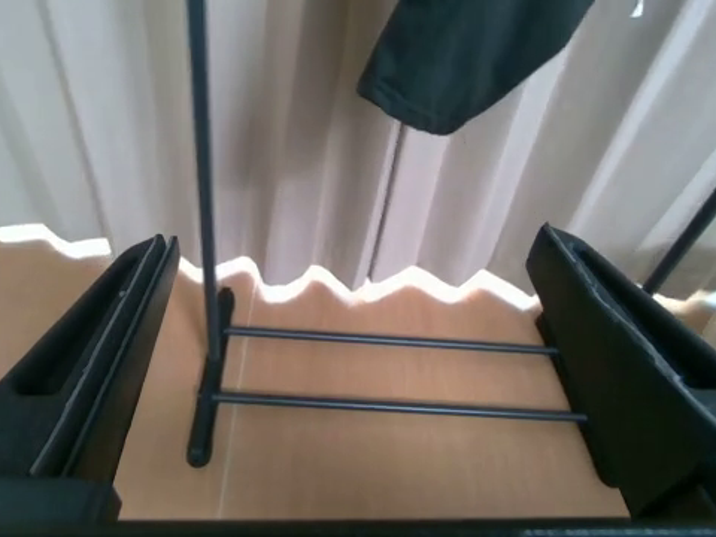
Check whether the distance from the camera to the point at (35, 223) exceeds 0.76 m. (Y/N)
Y

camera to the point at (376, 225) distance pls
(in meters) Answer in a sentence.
The camera is separated from the point at (376, 225) by 1.105 m.

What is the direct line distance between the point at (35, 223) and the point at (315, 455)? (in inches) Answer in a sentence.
A string stretched from the point at (35, 223) to the point at (315, 455) would measure 36.0 in.

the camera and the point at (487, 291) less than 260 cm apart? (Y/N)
Y

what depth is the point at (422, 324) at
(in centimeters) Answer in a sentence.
Along the camera's viewing axis, the point at (422, 324) is 120.9 cm out.

